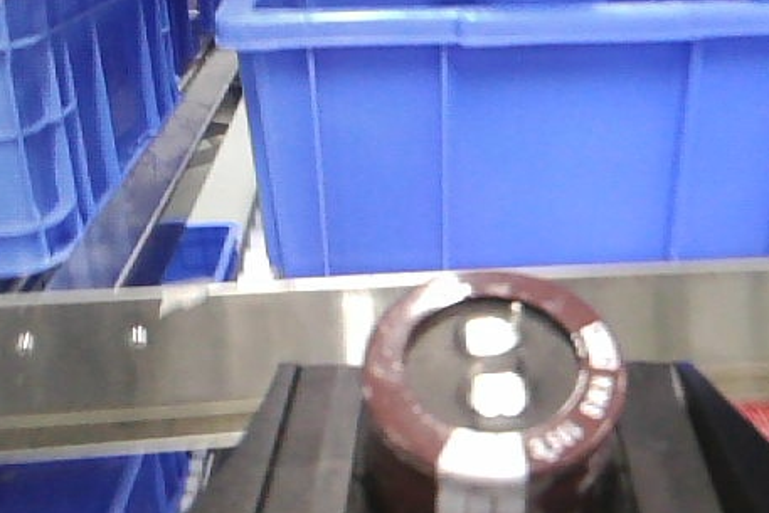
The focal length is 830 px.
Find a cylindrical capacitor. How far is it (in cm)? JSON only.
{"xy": [497, 380], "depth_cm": 9.0}
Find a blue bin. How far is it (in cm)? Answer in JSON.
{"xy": [468, 103], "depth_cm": 43.9}
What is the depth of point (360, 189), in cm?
45.4
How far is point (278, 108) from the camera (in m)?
0.42
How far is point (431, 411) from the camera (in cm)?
8.8
